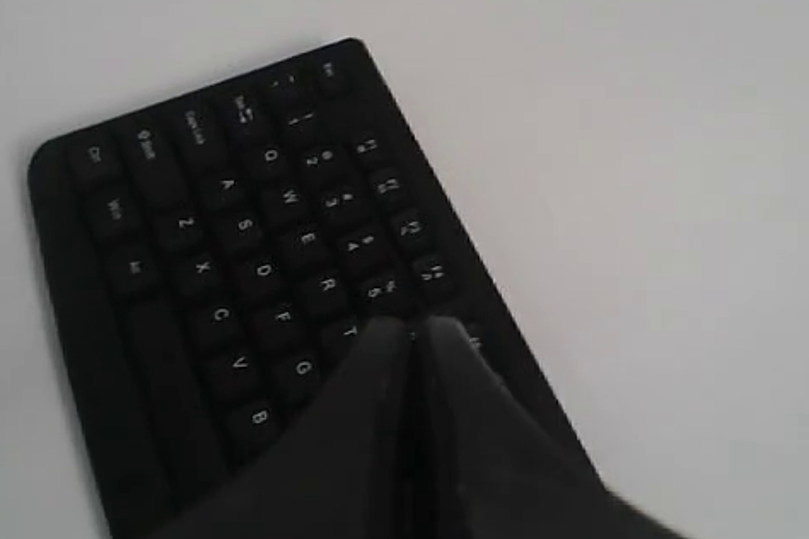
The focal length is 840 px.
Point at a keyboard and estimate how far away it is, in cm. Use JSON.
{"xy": [227, 226], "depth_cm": 30.7}
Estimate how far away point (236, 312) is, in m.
0.294
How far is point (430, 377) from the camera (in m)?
0.097
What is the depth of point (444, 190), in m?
0.343
